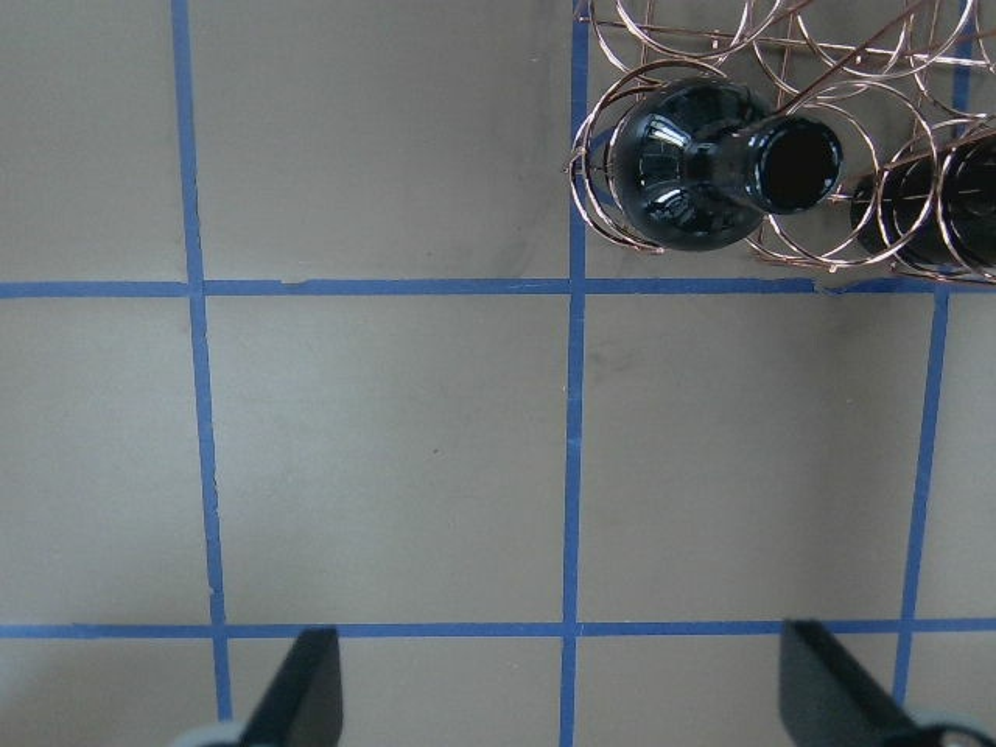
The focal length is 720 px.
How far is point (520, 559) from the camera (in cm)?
49.4
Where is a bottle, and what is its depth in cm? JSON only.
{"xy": [704, 162], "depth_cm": 25.7}
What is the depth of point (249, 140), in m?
0.444
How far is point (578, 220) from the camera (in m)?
0.455
